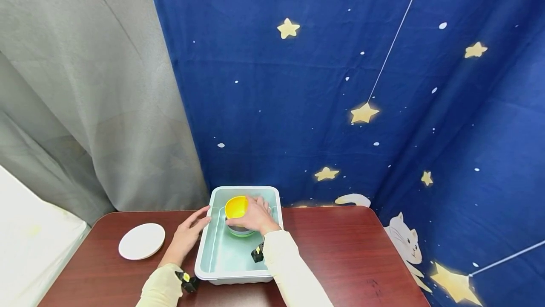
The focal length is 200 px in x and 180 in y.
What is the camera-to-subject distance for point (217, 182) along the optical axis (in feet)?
2.107

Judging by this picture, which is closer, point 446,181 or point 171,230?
point 446,181

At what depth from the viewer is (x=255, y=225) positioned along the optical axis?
0.500m

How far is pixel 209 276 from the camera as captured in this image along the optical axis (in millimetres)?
452

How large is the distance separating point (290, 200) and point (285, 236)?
26.0 cm

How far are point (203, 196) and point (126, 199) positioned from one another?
0.245 meters

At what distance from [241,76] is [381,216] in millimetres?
725

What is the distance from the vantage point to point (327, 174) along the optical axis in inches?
25.94

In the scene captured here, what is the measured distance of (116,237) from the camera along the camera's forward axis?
24.39 inches

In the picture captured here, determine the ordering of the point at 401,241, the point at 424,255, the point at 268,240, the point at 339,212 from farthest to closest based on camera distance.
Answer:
the point at 339,212 → the point at 401,241 → the point at 424,255 → the point at 268,240

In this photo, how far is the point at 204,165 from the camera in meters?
0.582

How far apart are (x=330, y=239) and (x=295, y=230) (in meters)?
0.119

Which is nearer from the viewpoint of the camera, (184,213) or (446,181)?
(446,181)

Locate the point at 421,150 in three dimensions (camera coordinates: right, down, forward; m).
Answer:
(0.413, -0.010, 0.577)

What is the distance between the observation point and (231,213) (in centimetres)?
59.7

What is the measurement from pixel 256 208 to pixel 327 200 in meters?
0.344

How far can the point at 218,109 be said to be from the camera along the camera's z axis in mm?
461

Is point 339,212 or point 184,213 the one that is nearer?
point 184,213

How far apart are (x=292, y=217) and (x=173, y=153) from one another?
48.0 cm

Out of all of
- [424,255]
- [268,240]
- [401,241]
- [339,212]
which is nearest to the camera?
[268,240]

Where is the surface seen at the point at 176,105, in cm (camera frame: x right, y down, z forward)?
(-22.1, -11.5, 43.8)

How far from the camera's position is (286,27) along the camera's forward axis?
36.3 centimetres

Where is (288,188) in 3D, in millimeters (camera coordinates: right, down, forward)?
(37, 135, 691)
